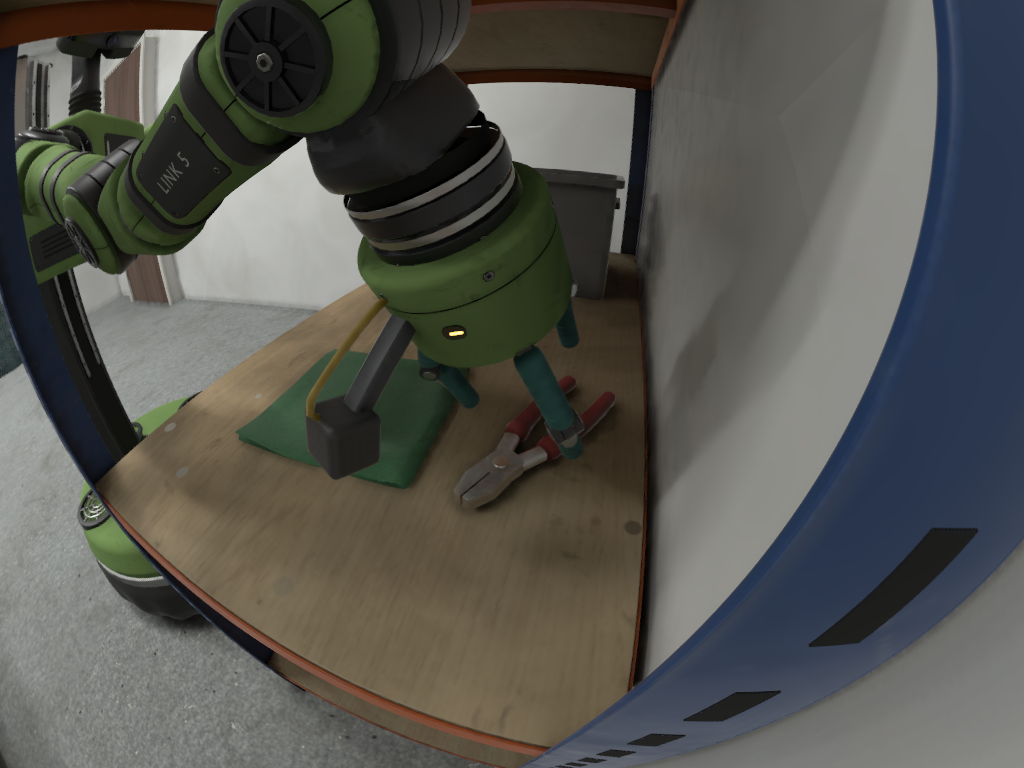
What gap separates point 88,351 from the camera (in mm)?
445

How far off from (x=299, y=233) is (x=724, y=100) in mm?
1990

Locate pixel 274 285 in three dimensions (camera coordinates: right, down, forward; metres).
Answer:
(-1.315, -0.546, 1.874)

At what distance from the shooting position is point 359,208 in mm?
124

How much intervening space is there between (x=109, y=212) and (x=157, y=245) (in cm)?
4.6

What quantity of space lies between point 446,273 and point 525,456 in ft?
0.56

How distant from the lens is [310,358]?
0.40 meters

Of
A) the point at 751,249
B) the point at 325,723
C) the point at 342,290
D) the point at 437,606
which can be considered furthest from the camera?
the point at 342,290

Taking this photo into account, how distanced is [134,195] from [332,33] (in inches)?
6.74

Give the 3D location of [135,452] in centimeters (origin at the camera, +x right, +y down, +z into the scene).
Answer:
(-35.4, 6.4, 24.8)

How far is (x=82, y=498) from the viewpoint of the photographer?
1.515ft

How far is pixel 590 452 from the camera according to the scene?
292mm

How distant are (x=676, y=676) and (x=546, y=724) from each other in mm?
151

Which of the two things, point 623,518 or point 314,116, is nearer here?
point 314,116

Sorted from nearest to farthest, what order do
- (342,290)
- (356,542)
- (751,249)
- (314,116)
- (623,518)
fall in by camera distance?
(314,116)
(751,249)
(356,542)
(623,518)
(342,290)

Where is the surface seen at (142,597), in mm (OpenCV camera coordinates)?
(-708, 409, 438)

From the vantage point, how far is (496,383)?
1.209 feet

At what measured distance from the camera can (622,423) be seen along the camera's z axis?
12.69 inches

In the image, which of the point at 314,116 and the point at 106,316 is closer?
the point at 314,116

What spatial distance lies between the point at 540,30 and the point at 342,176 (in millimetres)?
573

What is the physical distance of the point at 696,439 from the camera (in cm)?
18.6

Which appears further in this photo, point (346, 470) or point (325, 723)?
point (325, 723)

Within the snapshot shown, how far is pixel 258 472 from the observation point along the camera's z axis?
25.3cm
